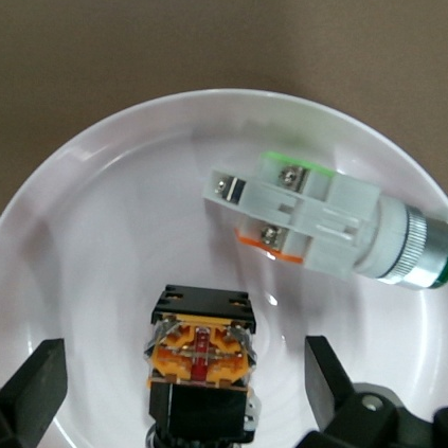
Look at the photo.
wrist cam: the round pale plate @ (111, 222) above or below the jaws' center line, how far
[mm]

Around 51 millimetres up, I think.

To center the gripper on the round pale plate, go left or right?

I'd say left.

